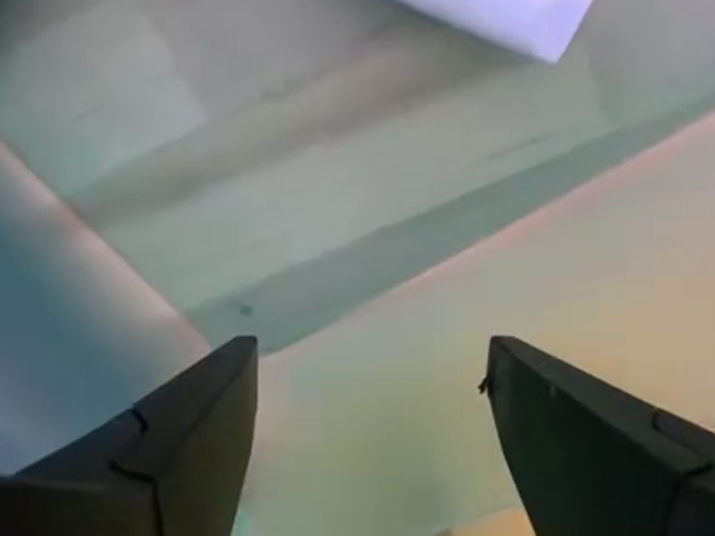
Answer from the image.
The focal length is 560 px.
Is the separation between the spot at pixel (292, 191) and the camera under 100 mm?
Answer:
Nope
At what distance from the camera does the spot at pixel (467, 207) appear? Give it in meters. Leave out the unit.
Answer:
0.144
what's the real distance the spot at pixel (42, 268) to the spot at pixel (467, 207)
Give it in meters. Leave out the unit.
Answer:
0.119
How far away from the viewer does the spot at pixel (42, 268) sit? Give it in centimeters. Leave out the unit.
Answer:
15.5
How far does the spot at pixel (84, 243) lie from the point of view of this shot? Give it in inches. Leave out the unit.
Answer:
5.9
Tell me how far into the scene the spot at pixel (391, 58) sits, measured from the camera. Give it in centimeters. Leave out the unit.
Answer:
12.3
